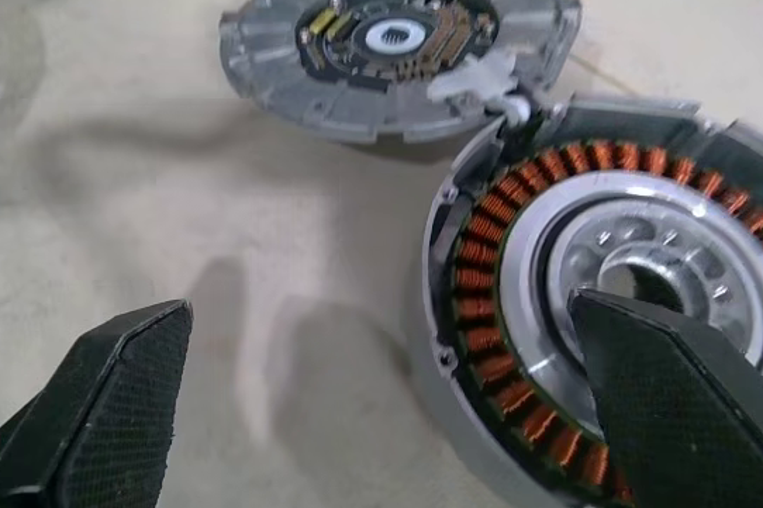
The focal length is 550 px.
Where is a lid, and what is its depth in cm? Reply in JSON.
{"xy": [396, 40], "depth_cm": 16.5}
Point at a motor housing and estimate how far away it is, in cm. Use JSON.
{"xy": [525, 294], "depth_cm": 11.6}
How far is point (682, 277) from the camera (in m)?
0.116
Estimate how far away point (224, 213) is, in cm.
15.1
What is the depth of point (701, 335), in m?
0.073
